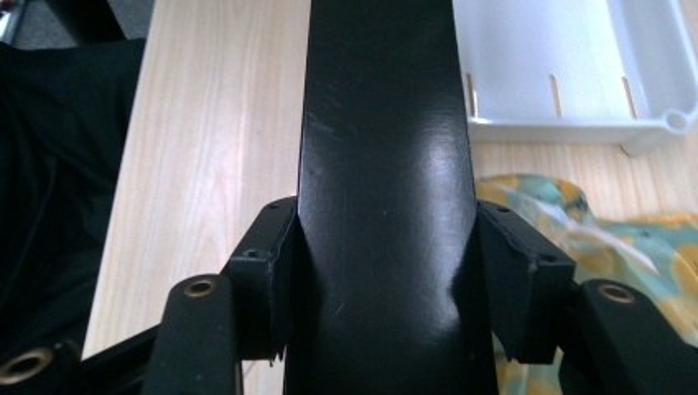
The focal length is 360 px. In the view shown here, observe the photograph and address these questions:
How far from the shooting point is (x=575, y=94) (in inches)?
10.37

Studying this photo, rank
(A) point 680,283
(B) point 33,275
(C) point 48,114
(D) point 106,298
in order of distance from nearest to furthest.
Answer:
1. (A) point 680,283
2. (D) point 106,298
3. (B) point 33,275
4. (C) point 48,114

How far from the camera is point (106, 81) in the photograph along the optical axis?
12.39 inches

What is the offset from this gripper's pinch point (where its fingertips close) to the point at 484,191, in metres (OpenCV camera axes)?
(0.057, -0.009, 0.060)

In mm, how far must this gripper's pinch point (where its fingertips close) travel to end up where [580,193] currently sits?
141

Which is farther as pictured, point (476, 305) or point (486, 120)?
point (486, 120)

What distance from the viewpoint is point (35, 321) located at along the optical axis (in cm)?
26.8

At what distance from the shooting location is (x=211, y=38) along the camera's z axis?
0.28 metres

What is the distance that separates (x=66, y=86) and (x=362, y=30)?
0.32 m

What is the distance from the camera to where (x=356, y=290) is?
0.275ft

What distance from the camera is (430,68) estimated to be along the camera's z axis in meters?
0.11

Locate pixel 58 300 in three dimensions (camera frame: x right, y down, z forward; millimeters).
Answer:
(-224, 80, 274)

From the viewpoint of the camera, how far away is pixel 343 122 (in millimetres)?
99

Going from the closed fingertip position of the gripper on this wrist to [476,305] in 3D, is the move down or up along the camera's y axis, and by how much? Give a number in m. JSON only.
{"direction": "down", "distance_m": 0.019}

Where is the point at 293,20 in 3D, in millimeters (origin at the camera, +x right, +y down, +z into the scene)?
(-43, -140, 282)

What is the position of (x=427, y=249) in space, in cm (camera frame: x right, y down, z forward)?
(1.9, 1.3, 8.7)

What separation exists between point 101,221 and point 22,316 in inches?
3.32

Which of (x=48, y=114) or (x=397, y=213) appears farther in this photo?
(x=48, y=114)

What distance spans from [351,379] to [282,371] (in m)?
0.15

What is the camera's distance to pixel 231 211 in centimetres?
23.6

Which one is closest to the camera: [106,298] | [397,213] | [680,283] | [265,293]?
[265,293]

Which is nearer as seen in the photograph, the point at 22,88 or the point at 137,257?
the point at 137,257

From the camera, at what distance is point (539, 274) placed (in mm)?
67

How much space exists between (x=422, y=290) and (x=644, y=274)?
0.13 m

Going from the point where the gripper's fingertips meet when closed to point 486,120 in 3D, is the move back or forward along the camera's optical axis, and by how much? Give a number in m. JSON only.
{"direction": "forward", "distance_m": 0.105}

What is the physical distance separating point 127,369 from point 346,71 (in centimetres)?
9.1

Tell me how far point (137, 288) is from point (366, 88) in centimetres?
19.9
